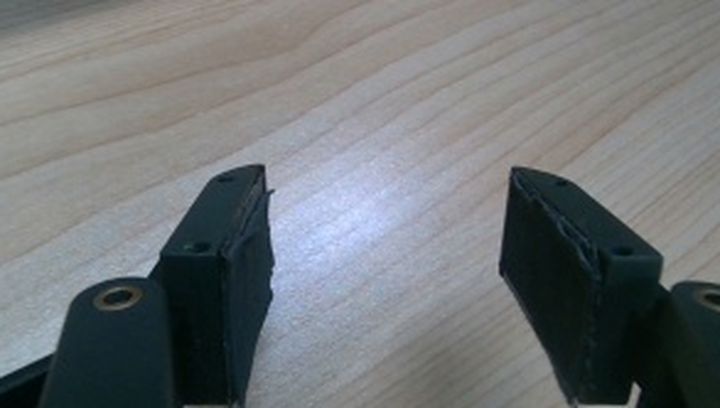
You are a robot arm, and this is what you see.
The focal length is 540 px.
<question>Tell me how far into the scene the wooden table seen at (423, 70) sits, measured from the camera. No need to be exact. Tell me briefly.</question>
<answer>Somewhere near 16 cm.</answer>
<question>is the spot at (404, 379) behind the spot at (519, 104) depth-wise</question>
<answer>No</answer>
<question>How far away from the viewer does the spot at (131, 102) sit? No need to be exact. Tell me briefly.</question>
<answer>The spot at (131, 102) sits about 13 cm away.</answer>
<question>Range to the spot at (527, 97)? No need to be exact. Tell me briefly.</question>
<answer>Approximately 17 cm.</answer>
